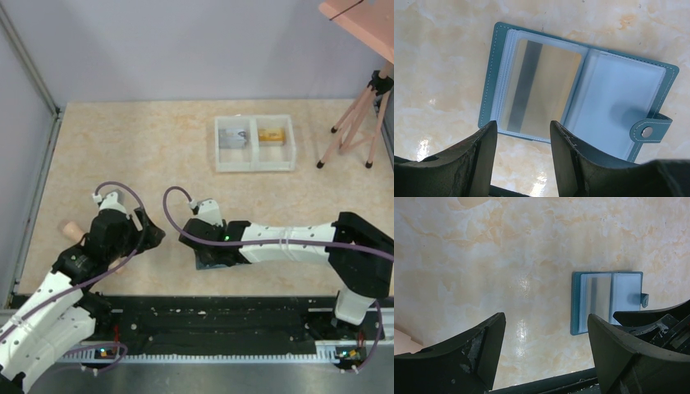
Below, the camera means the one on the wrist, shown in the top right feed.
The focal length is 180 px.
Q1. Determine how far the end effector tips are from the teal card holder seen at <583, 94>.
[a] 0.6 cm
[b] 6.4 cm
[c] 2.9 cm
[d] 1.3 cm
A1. [b] 6.4 cm

